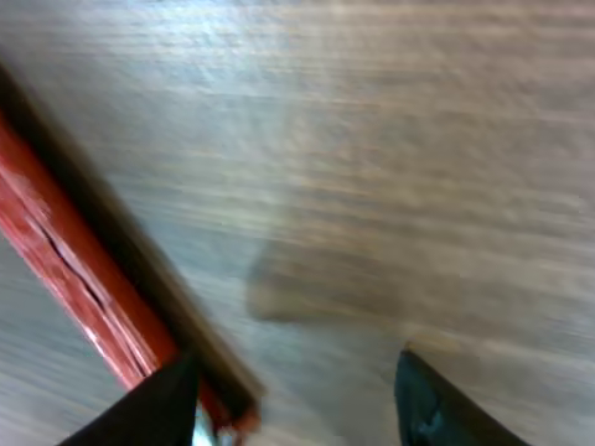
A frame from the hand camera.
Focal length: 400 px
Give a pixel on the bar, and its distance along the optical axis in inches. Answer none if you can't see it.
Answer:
(x=41, y=248), 4 inches
